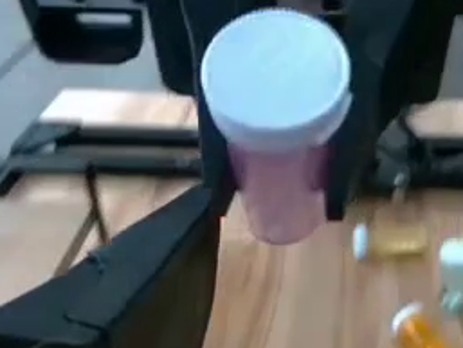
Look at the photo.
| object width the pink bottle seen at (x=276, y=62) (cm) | 2.3 |
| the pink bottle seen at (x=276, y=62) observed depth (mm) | 103 |
